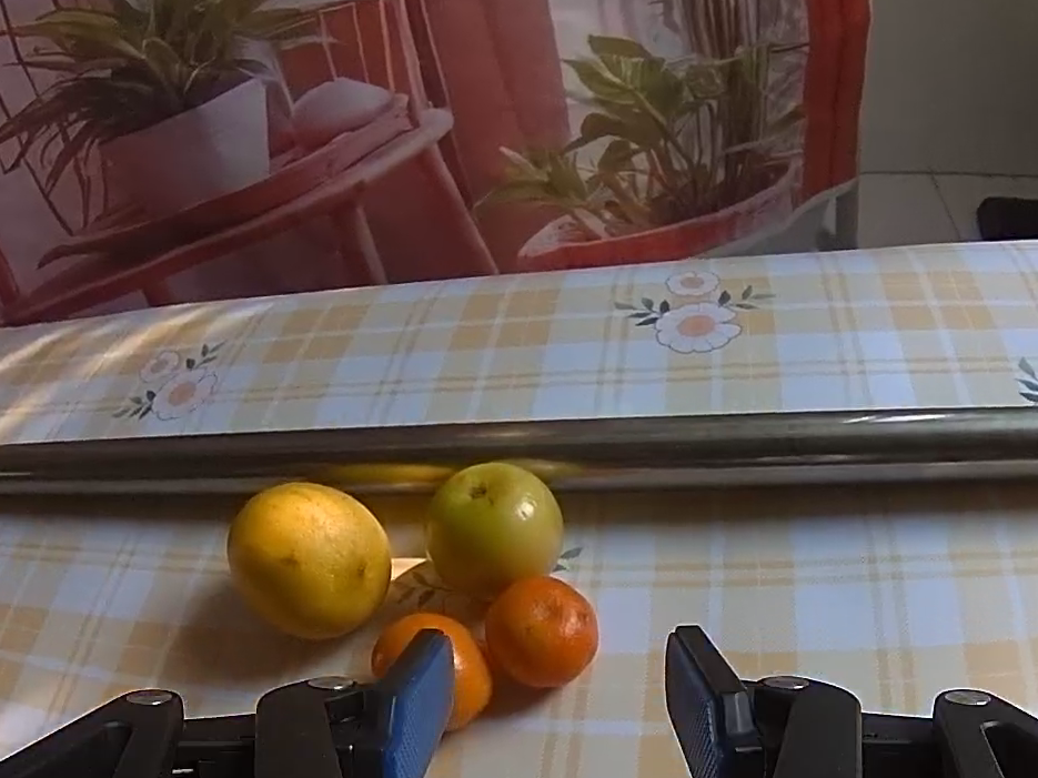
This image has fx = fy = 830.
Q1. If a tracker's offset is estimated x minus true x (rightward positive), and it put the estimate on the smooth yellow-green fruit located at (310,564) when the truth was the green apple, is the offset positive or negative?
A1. Negative.

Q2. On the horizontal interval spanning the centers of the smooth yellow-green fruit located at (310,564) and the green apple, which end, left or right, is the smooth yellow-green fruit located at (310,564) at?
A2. Left.

